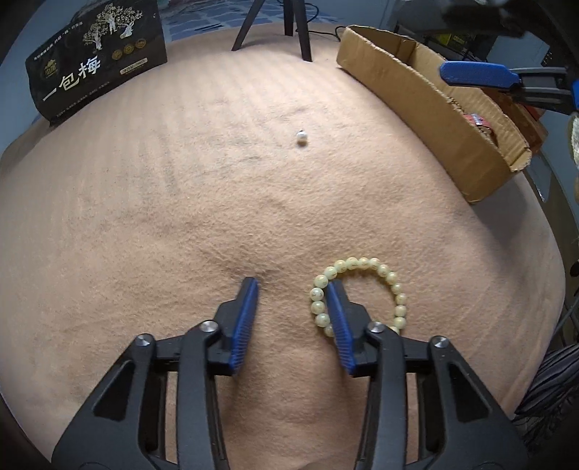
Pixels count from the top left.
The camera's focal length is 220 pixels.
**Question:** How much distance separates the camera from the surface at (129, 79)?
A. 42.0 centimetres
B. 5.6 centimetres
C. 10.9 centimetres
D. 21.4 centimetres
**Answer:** D

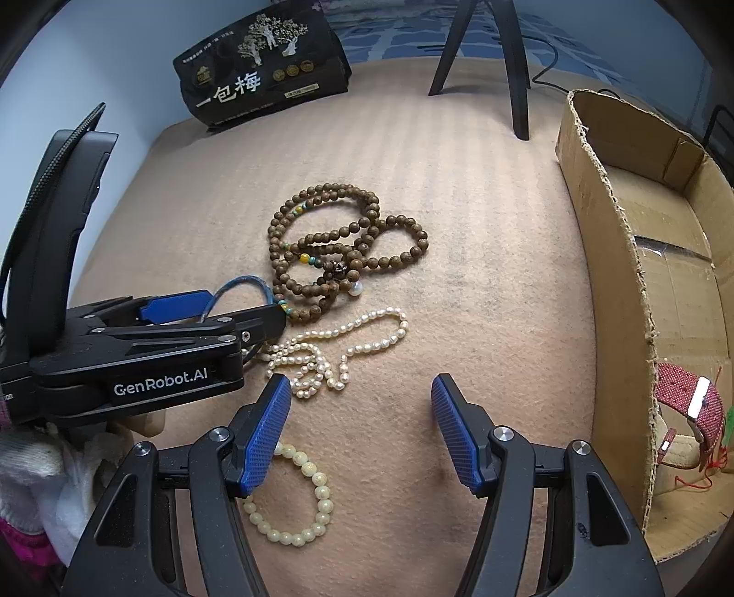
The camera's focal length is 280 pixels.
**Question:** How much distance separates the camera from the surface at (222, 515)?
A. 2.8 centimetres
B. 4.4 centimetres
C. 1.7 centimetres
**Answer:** B

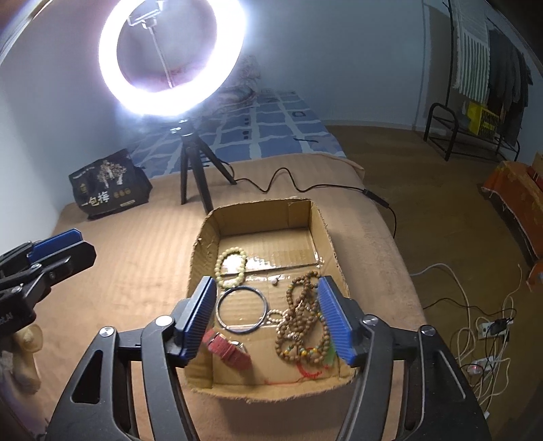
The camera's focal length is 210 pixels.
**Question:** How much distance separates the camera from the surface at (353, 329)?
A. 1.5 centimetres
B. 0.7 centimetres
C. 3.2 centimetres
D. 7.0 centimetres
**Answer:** D

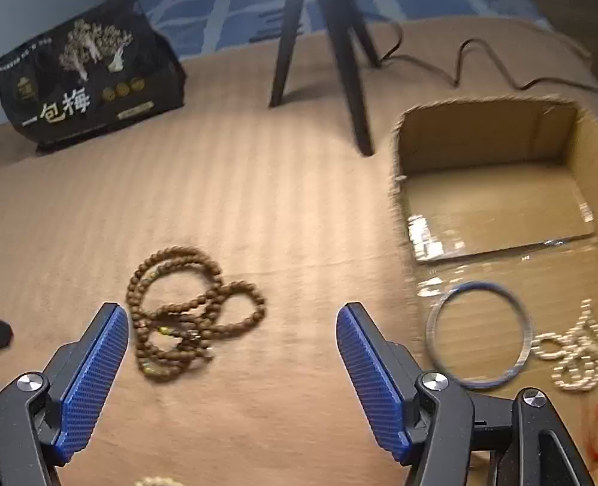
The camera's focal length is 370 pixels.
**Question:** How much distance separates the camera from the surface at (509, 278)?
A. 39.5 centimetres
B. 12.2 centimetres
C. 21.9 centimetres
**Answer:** C

